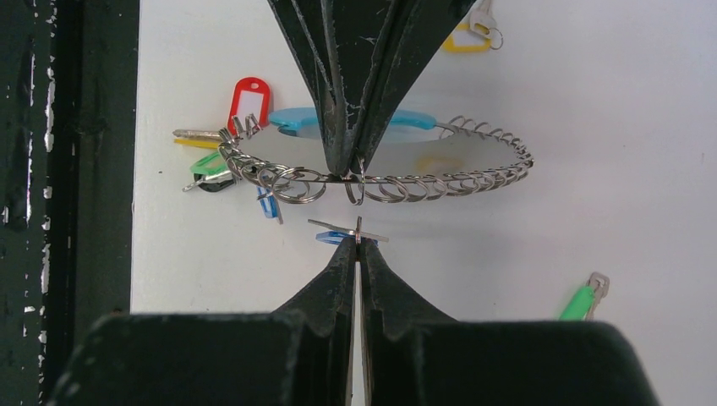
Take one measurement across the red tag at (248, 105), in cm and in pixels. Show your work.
True size ≈ 2.4 cm
Edges: (231, 104), (268, 107)
Apparent size = √((268 - 231)² + (107 - 104)²) = 37 px
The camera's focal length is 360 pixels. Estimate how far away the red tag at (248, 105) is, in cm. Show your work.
Distance from the camera = focal length · true size / apparent size = 360 · 2.4 / 37 = 23.4 cm
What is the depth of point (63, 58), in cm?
21.1
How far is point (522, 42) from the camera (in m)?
0.309
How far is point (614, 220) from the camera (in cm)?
33.8
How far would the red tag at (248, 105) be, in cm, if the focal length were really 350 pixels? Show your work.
Distance from the camera = focal length · true size / apparent size = 350 · 2.4 / 37 = 22.7 cm
